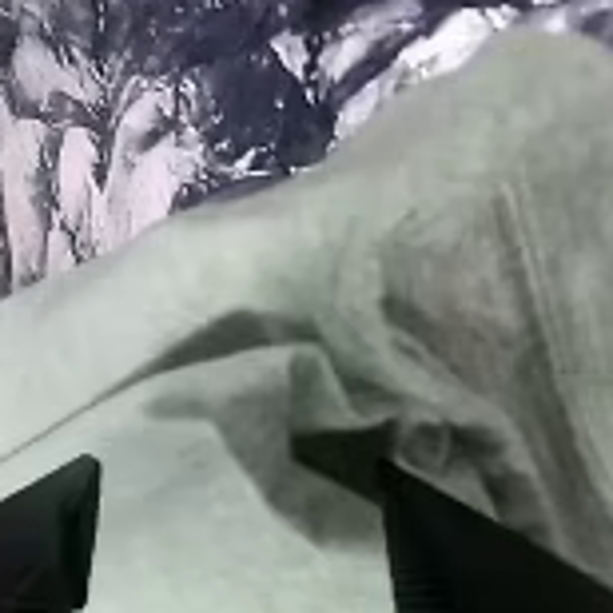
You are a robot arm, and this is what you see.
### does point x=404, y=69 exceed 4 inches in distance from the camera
Yep.

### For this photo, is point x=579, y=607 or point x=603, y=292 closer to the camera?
Of point x=579, y=607 and point x=603, y=292, the camera is closer to point x=579, y=607.

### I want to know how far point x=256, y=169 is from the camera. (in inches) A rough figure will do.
In camera coordinates, point x=256, y=169 has a depth of 9 inches.

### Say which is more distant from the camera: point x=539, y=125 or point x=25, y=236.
Given point x=539, y=125 and point x=25, y=236, the farther one from the lens is point x=25, y=236.

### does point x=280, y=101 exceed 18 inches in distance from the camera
Nope.

